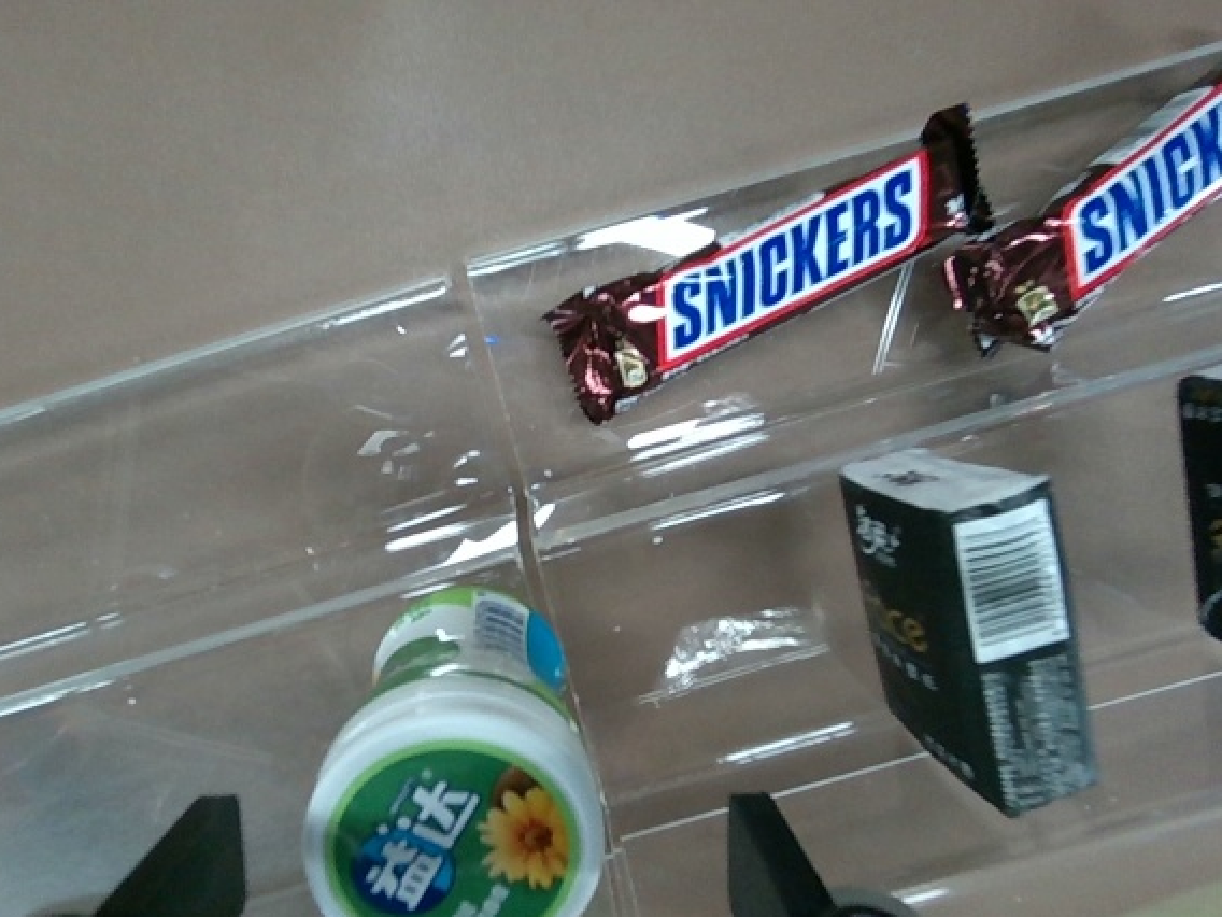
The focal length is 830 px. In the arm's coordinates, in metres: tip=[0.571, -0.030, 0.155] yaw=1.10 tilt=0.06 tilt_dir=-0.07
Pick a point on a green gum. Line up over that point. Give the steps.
Green gum: at (459, 808)
Going straight down, the gripper lands at: (493, 802)
Offset right in the picture ~ -0.005 m
Offset up in the picture ~ 0.003 m
Picture right, in the arm's axes = (cos(yaw), sin(yaw)) = (cos(1.10), sin(1.10)) = (0.454, 0.891)
Picture up, in the arm's axes = (-sin(yaw), cos(yaw)) = (-0.891, 0.454)
Move = offset right * picture right + offset up * picture up = -0.005 * (0.454, 0.891) + 0.003 * (-0.891, 0.454) = (-0.005, -0.003) m
New position = tip + move = (0.571, -0.030) + (-0.005, -0.003) = (0.566, -0.033) m
Distance to move = sqrt((-0.005)**2 + (-0.003)**2) = 0.006 m
Lined up before the move (within 0.02 m)? 0.006 < 0.02, so yes
